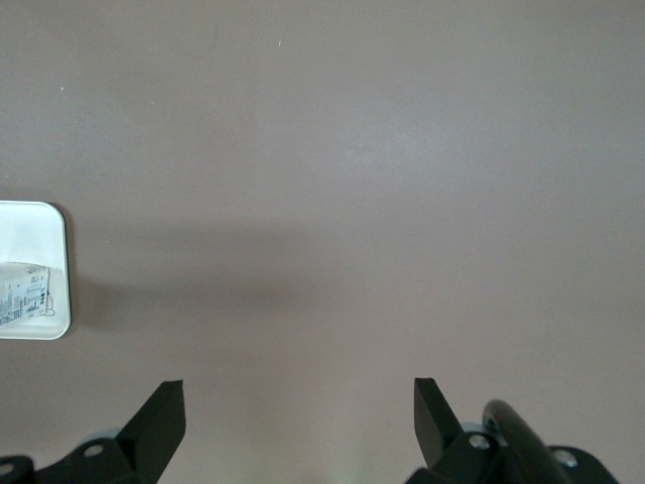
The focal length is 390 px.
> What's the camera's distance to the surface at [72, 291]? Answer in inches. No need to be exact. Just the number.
24
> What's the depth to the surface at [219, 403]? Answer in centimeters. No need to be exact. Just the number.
65
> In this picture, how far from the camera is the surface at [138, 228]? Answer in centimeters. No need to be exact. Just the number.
60
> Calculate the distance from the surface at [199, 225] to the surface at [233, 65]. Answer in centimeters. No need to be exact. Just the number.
24
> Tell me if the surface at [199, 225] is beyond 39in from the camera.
nope
